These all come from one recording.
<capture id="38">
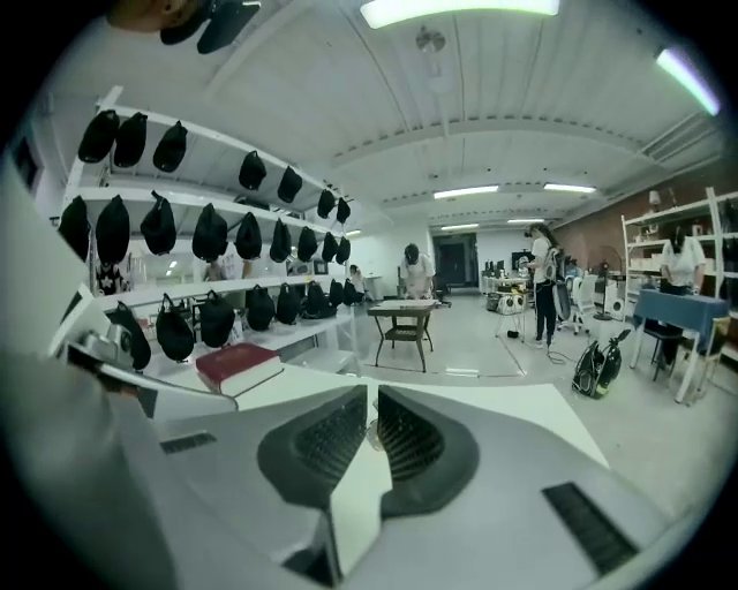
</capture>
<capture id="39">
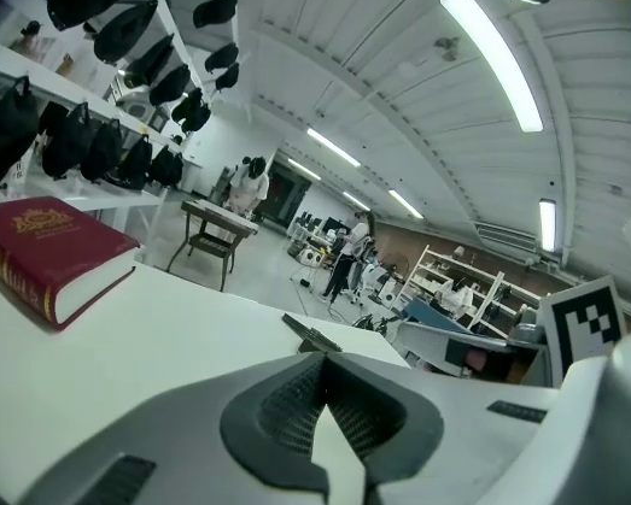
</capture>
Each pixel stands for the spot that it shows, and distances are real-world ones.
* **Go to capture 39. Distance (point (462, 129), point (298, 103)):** 9.1 feet.
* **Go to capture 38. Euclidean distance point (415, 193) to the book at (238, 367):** 14.3 feet.
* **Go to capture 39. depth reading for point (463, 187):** 8.6 feet.
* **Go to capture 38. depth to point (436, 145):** 6.5 feet.
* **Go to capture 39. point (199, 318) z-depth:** 0.7 feet.
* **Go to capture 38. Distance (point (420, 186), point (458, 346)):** 10.6 feet.
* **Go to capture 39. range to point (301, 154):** 14.4 feet.
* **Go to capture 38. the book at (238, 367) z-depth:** 1.0 feet.
